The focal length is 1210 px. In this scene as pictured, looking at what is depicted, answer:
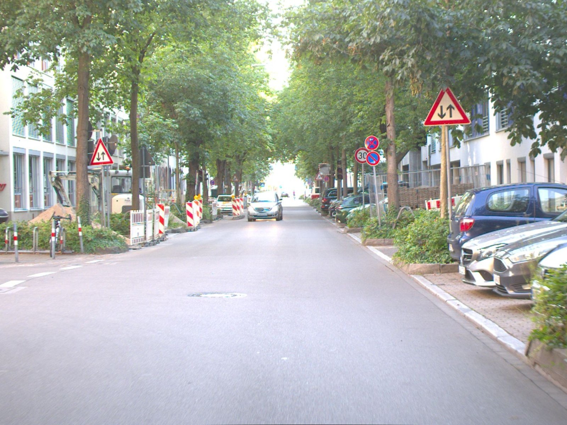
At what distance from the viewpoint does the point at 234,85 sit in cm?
5739

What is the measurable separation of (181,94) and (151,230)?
77.1 feet

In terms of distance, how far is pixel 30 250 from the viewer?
31.3 meters

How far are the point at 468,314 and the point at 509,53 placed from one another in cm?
709

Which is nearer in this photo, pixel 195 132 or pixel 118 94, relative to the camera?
pixel 118 94

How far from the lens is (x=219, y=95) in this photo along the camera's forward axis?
5677 cm

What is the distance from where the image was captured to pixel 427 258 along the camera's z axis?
21625 mm

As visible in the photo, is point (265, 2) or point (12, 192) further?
point (12, 192)

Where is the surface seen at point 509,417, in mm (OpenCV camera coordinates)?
(1519, 1372, 8139)

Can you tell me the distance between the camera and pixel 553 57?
20959 millimetres

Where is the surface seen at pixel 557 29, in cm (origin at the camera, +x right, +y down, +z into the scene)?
(481, -319, 2121)

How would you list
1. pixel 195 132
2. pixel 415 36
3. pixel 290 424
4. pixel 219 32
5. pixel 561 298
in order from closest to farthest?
pixel 290 424 → pixel 561 298 → pixel 415 36 → pixel 219 32 → pixel 195 132

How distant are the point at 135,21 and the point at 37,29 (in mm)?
2445

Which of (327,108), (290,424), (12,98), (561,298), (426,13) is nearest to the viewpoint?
(290,424)

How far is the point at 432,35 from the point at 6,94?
3272 cm

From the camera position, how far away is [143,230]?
115 feet

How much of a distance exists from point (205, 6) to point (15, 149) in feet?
63.3

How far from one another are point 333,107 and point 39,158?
43.3 ft

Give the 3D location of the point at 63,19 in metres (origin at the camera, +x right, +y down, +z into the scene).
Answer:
(-5.20, -4.54, 28.78)

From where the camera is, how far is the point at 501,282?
14.9 m

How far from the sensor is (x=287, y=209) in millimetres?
67603

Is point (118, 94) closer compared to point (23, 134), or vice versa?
point (118, 94)

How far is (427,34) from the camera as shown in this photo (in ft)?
67.0
